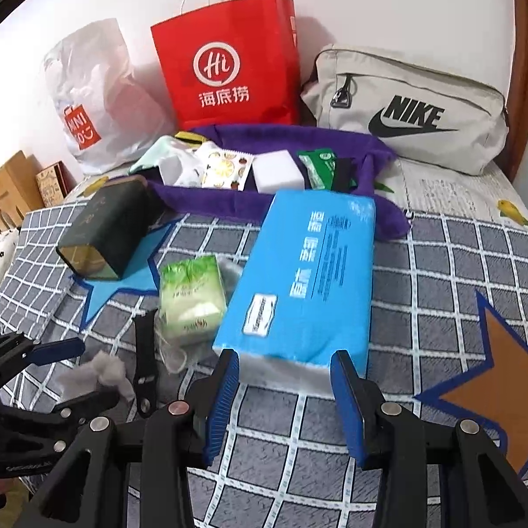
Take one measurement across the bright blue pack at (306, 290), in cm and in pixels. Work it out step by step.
True size ≈ 8.3 cm
Opposite edges: (238, 282), (370, 299)
Size in the image = √((370 − 238)² + (299 − 282)²) = 133 px
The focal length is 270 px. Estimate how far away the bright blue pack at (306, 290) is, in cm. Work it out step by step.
Depth = focal length × true size / size in the image = 270 × 8.3 / 133 = 16.8 cm
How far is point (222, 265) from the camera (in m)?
0.242
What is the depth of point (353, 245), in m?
0.178
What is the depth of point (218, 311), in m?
0.198
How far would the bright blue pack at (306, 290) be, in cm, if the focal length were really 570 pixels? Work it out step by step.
Depth = focal length × true size / size in the image = 570 × 8.3 / 133 = 35.6 cm
